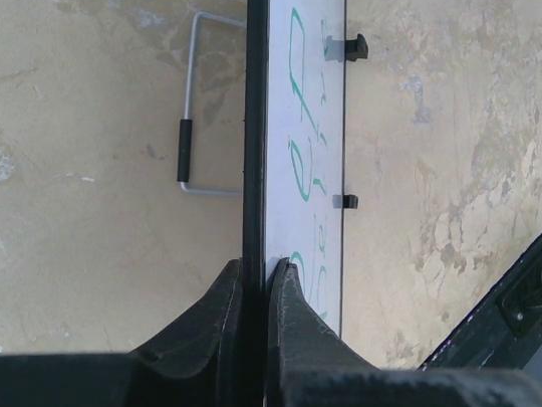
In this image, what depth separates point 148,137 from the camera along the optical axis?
358 mm

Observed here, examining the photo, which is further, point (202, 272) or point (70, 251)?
point (202, 272)

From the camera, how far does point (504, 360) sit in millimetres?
548

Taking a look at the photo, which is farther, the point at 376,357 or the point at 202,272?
the point at 376,357

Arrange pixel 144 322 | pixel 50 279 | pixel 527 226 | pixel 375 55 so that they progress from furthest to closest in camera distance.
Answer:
pixel 527 226 > pixel 375 55 > pixel 144 322 > pixel 50 279

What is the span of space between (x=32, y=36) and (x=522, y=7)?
22.16 inches

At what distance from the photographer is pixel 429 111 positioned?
0.483 metres

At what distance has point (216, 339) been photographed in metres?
0.083

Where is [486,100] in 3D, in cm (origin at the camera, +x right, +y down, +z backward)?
(26.7, -12.7, -52.1)

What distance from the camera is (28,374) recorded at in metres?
0.034

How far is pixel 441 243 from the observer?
50.4cm

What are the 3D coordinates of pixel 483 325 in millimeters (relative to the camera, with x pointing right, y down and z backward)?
(267, 153, -533)

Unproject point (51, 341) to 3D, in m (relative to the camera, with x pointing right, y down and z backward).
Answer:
(-0.170, 0.106, -0.338)

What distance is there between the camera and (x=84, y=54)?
33.5cm

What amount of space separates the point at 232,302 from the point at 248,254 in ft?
0.054

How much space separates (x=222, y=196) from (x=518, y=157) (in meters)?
0.407

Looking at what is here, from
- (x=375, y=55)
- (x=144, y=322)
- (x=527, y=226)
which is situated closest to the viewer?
(x=144, y=322)

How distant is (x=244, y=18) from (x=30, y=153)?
8.30 inches

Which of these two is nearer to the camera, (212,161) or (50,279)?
(50,279)

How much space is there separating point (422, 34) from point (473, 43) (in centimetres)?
8.2

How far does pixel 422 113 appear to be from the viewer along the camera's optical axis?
0.479 meters

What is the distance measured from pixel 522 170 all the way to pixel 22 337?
0.587 meters

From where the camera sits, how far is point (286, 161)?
13.9 centimetres
